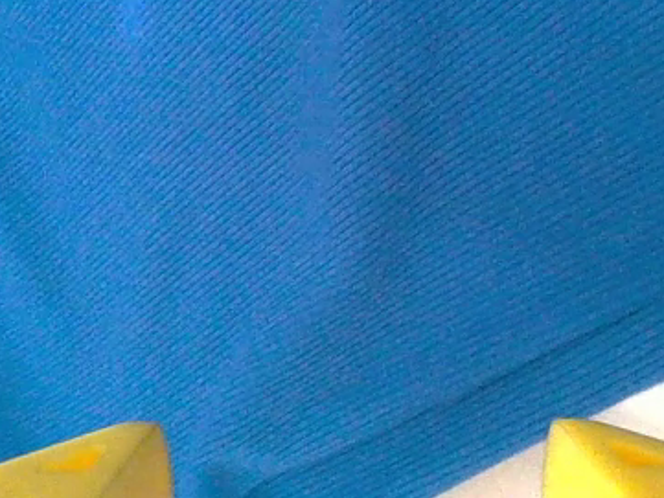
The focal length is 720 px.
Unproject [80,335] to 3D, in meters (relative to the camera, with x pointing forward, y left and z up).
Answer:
(0.194, 0.066, -0.023)

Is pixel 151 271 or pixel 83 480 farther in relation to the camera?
pixel 151 271

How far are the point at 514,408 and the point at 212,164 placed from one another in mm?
81

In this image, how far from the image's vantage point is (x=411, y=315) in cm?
14.7

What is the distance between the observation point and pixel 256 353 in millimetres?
168

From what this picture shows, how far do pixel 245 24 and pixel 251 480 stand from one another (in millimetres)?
108

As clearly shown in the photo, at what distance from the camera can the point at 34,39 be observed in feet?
0.56

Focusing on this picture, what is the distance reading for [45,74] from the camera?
17.3 centimetres

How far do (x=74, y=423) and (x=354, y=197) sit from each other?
0.369ft

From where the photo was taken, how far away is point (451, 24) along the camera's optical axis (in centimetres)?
12.5

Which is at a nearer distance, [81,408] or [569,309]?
[569,309]

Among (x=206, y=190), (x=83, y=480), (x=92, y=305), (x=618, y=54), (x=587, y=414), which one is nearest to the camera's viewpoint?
(x=83, y=480)

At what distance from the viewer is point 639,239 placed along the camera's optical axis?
12.2 cm

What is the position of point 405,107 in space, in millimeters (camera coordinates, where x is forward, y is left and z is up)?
(134, -14, 27)

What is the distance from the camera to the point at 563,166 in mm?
124

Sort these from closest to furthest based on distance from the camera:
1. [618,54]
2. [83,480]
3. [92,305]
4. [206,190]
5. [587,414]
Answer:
[83,480]
[618,54]
[587,414]
[206,190]
[92,305]

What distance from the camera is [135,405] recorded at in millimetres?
191

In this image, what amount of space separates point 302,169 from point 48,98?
0.07m

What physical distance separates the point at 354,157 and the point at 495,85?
0.03 metres

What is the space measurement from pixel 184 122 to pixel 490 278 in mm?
75

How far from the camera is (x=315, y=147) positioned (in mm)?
147

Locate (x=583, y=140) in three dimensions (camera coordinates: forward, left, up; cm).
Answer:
(12.1, -4.3, 1.9)
